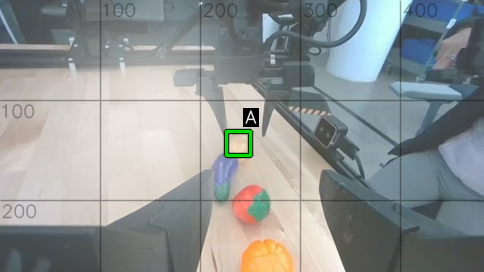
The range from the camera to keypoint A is 36.7 cm.
